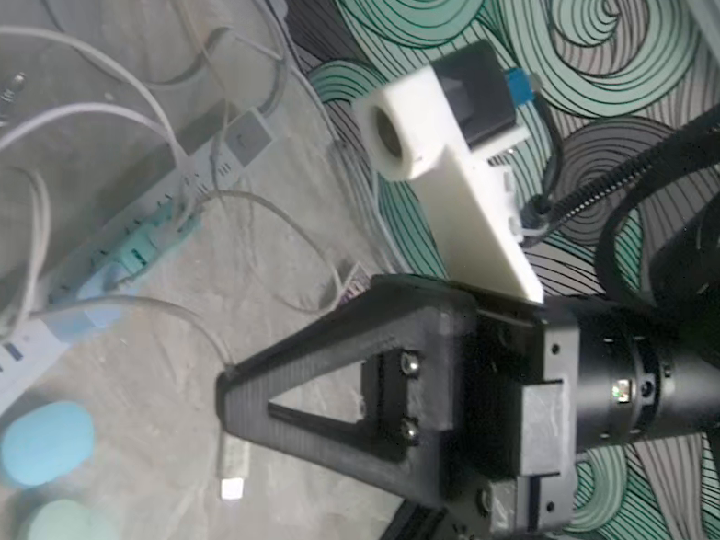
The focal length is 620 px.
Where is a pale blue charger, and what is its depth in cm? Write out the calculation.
Location: (41, 450)
Opposite edges: (27, 413), (59, 476)
Apparent span = sqrt((59 - 27)**2 + (476 - 413)**2) = 71 px
True span ~ 4.1 cm
Distance = focal length * true span / apparent span = 620 * 4.1 / 71 = 35.8 cm
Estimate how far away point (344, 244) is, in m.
0.726
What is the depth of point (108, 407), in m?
0.439
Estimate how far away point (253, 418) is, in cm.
20.0
